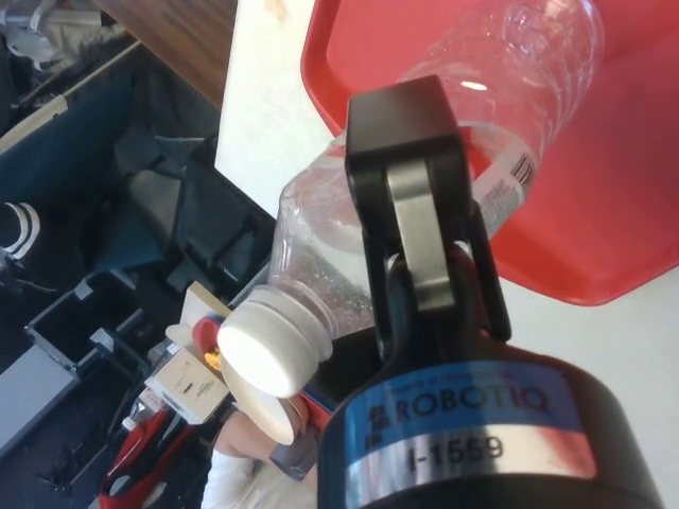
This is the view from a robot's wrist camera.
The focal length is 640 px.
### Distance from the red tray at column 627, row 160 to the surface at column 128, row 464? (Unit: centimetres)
257 centimetres.

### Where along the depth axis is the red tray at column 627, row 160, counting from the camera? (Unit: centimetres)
35 centimetres.

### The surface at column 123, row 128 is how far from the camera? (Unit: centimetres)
195 centimetres.

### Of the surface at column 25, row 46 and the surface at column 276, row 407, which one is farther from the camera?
The surface at column 25, row 46.

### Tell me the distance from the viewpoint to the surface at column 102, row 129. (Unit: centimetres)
189 centimetres.

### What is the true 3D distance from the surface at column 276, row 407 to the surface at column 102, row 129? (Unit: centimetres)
106 centimetres.

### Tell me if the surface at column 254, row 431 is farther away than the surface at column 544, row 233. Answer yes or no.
Yes.

